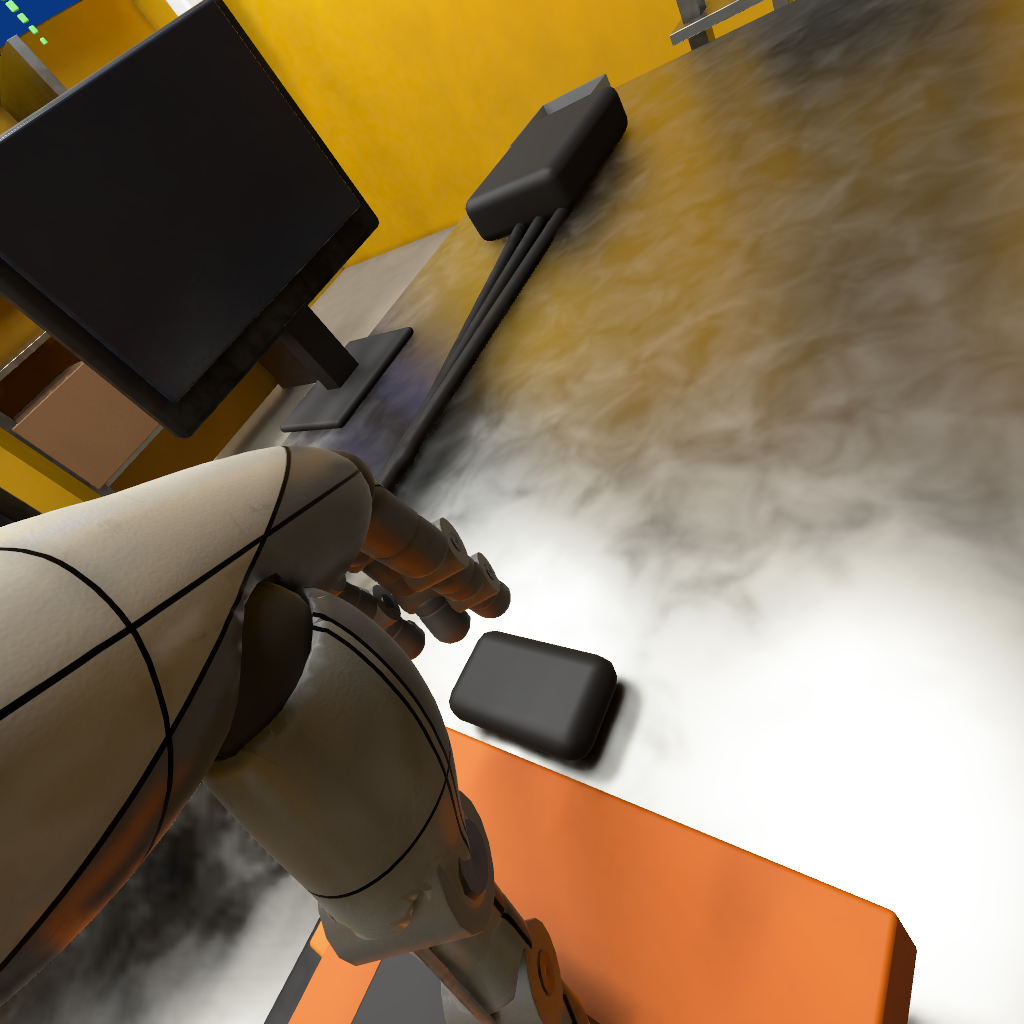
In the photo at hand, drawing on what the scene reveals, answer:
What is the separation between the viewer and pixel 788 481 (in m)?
0.435

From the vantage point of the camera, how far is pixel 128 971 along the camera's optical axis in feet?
1.545

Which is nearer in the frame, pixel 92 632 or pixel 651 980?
pixel 92 632

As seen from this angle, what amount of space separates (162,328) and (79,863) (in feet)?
2.857

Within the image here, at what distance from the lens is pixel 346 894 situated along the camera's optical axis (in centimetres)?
8.9

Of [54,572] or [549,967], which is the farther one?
[549,967]

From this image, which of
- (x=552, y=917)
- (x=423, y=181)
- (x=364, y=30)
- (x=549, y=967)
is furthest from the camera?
(x=423, y=181)

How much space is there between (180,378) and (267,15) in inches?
151.64

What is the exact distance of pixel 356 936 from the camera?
97 millimetres

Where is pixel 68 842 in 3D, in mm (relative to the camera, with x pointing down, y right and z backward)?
(28, -38, -52)

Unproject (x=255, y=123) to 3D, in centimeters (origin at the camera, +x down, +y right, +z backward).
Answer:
(-54.2, -35.8, -85.3)

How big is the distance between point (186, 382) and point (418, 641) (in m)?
0.732

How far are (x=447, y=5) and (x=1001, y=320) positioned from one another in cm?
352.8

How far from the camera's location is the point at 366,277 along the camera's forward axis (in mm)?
4433

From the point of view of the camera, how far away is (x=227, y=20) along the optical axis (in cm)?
82.0

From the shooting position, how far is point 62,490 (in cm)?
361.1

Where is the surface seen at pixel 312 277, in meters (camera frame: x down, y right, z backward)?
(-0.360, -0.306, -0.939)

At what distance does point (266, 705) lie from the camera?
0.257 feet

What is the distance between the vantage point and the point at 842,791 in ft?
0.994

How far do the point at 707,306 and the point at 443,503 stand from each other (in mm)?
338

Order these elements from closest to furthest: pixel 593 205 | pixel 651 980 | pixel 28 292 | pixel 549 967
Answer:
1. pixel 549 967
2. pixel 651 980
3. pixel 28 292
4. pixel 593 205

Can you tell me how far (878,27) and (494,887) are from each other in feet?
3.665

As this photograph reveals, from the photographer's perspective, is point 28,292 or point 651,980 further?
point 28,292
